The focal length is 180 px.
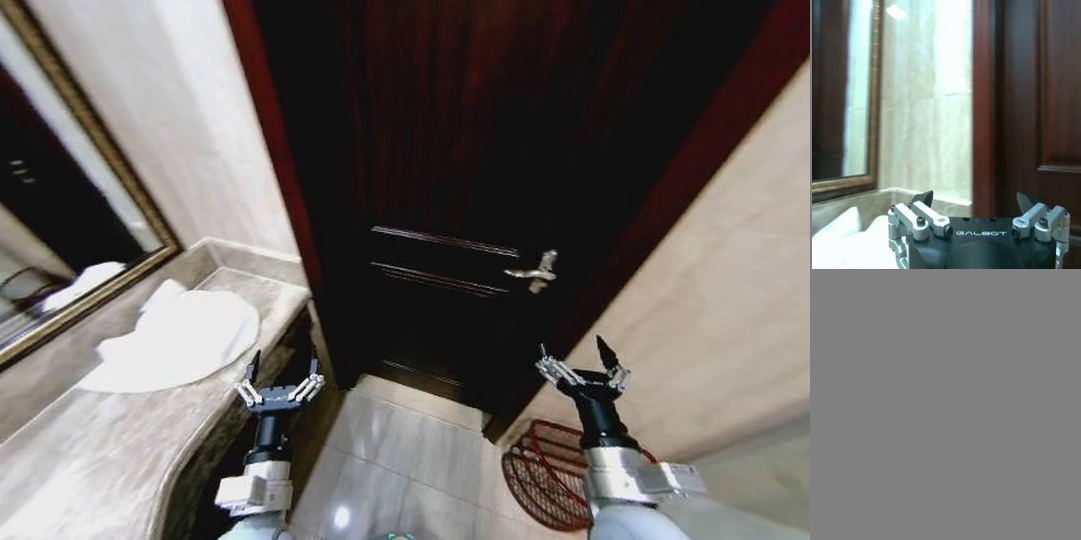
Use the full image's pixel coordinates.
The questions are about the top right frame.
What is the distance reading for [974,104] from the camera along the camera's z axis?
0.536 metres

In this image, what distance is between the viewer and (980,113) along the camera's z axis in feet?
1.732

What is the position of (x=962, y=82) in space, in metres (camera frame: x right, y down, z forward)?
(0.054, -0.128, 0.599)

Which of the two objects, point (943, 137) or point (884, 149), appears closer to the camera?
point (943, 137)

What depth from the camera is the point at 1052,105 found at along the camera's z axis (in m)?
0.517

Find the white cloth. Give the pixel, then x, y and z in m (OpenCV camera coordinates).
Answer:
(840, 246), at (-0.251, 0.202, 0.462)

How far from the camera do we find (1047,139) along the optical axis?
520 mm

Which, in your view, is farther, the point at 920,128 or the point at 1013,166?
the point at 920,128

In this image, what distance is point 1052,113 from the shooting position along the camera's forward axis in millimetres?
515

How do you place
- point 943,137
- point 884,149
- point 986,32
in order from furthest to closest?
point 884,149, point 943,137, point 986,32

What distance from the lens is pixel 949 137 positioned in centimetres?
60.9

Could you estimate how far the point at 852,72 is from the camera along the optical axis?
2.663 feet

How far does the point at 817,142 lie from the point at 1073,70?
0.923 m

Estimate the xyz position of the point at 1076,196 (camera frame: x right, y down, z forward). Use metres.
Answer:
(0.364, 0.132, 0.472)

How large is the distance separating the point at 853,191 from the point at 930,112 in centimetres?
31.2

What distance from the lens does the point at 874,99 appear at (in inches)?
26.57

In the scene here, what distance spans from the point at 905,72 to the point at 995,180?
46.7 centimetres

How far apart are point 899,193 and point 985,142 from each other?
0.364m
